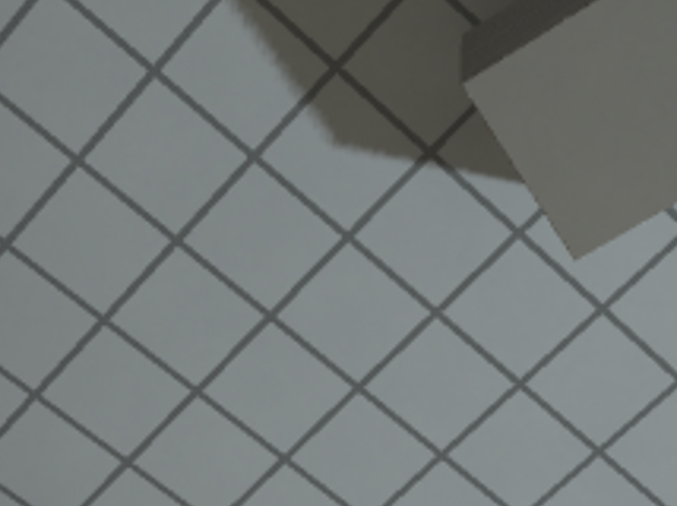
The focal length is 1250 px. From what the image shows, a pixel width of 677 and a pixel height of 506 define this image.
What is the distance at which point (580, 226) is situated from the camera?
1.181ft

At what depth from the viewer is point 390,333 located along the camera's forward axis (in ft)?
1.473

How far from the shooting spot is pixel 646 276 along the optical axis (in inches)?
16.98

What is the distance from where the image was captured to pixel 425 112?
0.417 meters

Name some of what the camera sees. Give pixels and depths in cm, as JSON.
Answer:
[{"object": "cube", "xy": [605, 96], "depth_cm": 34.5}]

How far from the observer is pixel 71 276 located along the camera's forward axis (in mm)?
452

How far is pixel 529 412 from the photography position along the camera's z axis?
456 mm
